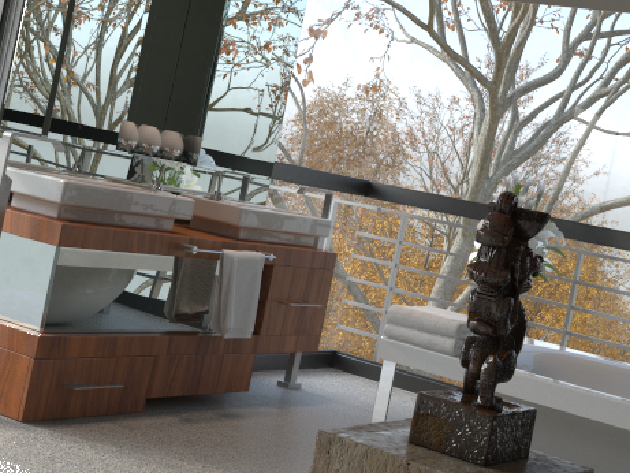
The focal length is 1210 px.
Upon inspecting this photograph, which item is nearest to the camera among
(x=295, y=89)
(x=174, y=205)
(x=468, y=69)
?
(x=174, y=205)

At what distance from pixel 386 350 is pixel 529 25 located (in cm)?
1490

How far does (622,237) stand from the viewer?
6.08 m

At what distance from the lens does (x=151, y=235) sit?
468 cm

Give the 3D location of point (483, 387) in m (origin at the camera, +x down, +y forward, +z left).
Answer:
(0.21, 1.70, -0.23)

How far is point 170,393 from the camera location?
4.97 m

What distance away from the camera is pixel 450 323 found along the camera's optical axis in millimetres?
4427

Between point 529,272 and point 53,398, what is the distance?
3.00 meters

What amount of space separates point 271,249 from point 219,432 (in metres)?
0.94

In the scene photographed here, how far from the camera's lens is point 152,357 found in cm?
483

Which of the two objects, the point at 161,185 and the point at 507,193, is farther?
the point at 161,185

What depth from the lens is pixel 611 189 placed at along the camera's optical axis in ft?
26.2

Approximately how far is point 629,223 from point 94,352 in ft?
14.5

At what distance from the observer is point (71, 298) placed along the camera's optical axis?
4463 mm

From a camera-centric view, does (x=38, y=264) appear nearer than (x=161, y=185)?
Yes

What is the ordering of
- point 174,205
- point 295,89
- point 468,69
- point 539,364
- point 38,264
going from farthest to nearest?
point 468,69 > point 295,89 > point 539,364 > point 174,205 > point 38,264

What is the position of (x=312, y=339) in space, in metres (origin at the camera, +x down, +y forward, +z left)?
(0.48, 5.79, 0.01)

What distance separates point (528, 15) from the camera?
19.4 metres

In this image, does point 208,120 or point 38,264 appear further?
point 208,120

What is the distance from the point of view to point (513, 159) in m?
19.7

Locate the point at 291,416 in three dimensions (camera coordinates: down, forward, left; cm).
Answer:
(78, 536, 10)

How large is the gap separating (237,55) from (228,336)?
1.37 metres

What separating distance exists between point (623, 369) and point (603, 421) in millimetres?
1215
